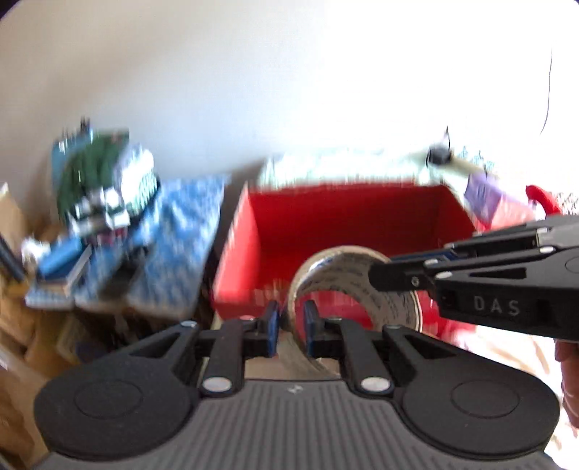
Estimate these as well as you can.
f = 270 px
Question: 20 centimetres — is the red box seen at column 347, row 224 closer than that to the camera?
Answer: Nope.

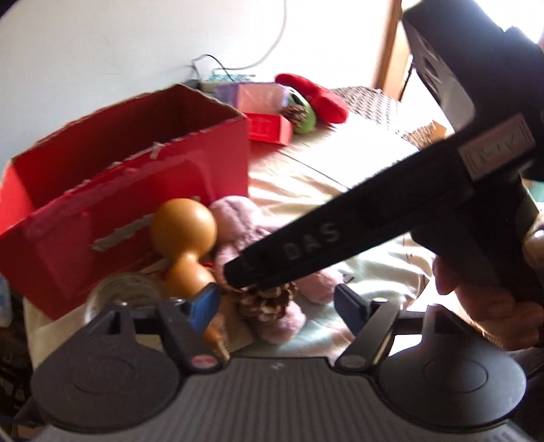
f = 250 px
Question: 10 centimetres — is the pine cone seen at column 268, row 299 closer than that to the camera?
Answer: Nope.

